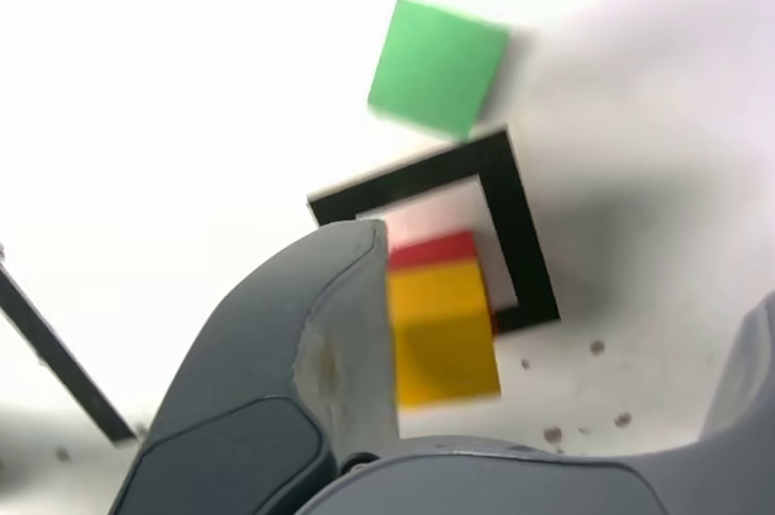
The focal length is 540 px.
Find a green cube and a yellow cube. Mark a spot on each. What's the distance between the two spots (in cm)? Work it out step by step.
Green cube: pixel (436, 65), depth ≈ 18.8 cm
Yellow cube: pixel (444, 329), depth ≈ 19.9 cm
Gap across the image ≈ 9.4 cm
Depth gap = 19.9 - 18.8 = 1.1 cm
Distance = √(gap across the image² + depth gap²) = √(9.4² + 1.1²) = 9.5 cm
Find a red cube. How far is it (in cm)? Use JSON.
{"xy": [430, 249], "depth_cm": 24.8}
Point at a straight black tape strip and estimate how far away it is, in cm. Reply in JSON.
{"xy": [48, 344], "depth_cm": 30.9}
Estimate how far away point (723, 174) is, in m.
0.24
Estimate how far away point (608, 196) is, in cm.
24.6
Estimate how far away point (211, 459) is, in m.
0.07
